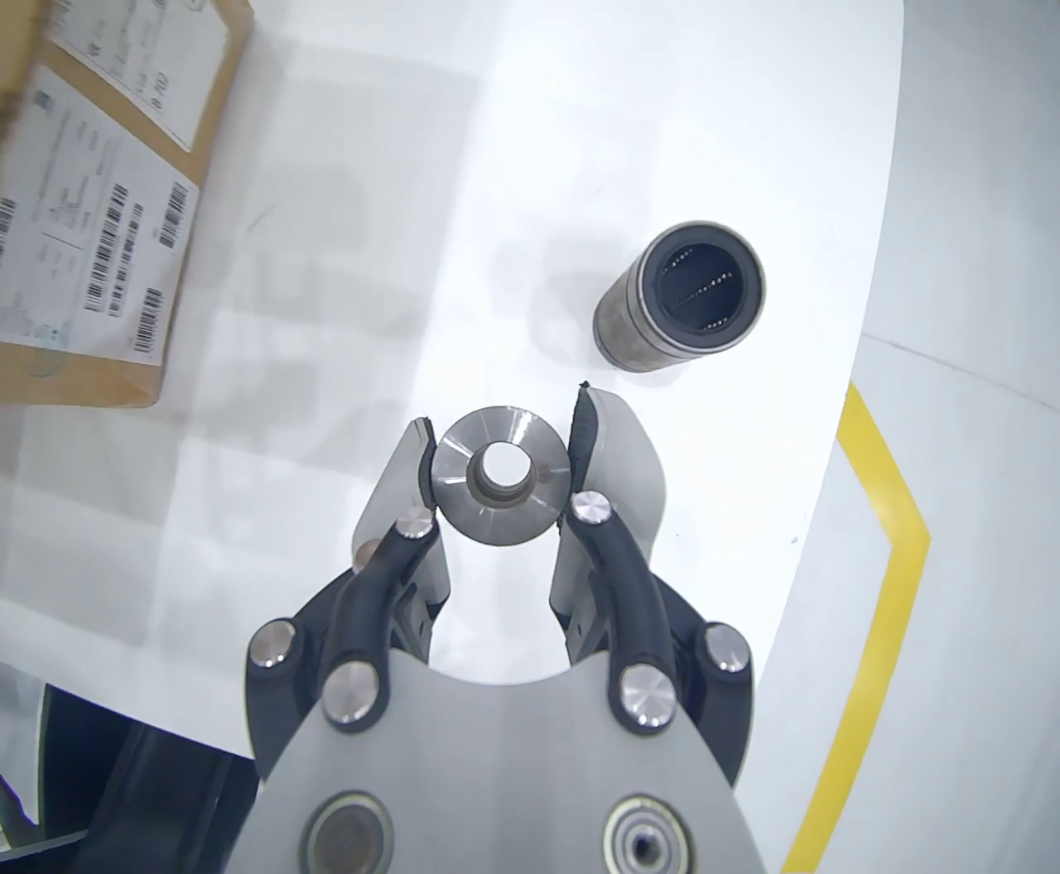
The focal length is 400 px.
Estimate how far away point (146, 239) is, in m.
0.180
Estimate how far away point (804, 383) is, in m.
0.221
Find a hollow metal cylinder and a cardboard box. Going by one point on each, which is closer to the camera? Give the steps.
Hollow metal cylinder: pixel (690, 299), depth ~ 19.0 cm
Cardboard box: pixel (112, 95), depth ~ 14.4 cm
Comparison: 14.4 < 19.0
Answer: cardboard box
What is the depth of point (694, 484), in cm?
22.1
